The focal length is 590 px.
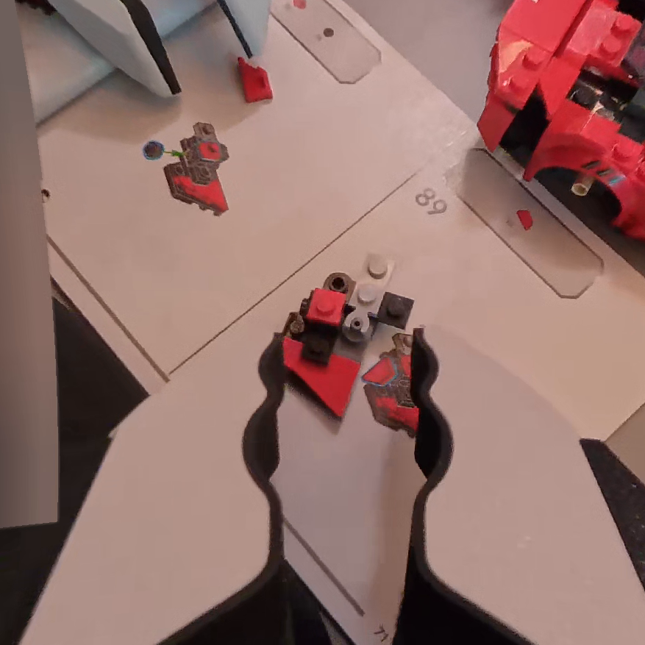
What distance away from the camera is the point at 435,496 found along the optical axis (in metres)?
0.08

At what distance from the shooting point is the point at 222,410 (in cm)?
9.8

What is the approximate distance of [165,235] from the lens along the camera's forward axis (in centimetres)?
18.0

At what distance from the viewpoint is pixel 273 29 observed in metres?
0.20

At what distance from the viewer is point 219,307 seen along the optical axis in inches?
6.78

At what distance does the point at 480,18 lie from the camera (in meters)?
0.20

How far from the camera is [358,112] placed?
190mm
